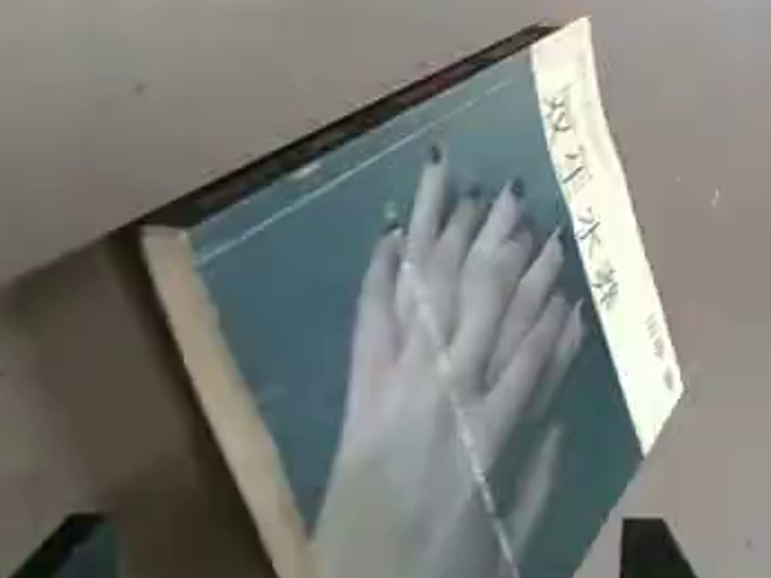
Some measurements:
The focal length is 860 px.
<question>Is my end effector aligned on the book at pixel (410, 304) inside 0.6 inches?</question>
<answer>nope</answer>
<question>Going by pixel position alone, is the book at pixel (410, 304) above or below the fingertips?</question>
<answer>The book at pixel (410, 304) appears above the fingertips in the picture.</answer>
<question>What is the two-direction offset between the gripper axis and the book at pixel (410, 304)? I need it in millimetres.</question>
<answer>Move the gripper 5 millimetres right and 28 millimetres up.</answer>
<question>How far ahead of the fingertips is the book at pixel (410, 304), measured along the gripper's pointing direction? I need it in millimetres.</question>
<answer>73 millimetres or so.</answer>
